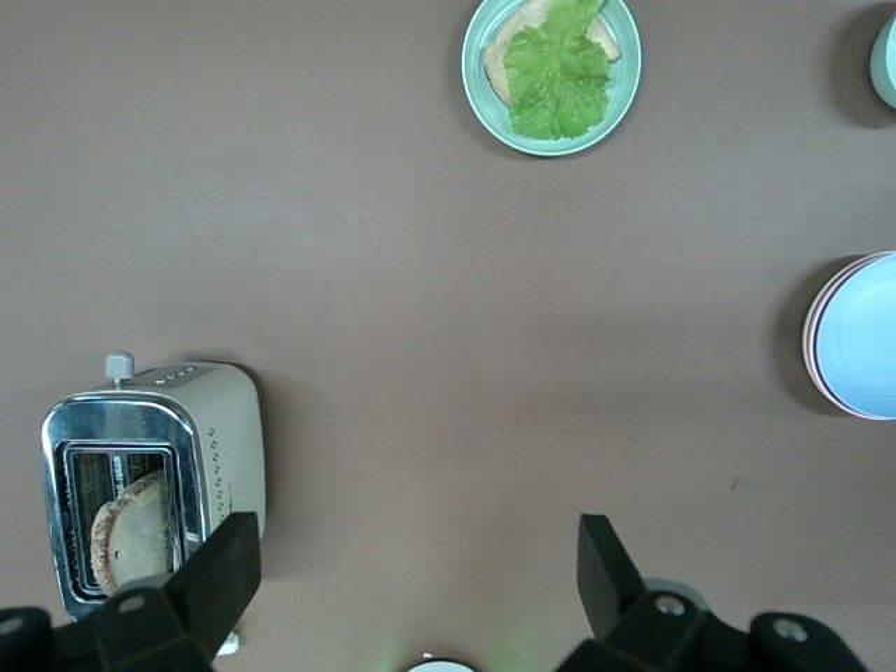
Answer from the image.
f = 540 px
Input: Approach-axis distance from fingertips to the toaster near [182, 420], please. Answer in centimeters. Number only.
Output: 33.3
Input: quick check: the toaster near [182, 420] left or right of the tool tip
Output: left
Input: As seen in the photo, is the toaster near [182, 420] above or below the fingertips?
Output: above
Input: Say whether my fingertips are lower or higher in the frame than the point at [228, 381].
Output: lower
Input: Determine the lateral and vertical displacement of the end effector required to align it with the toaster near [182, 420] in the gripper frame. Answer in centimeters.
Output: left: 24.0; down: 4.0
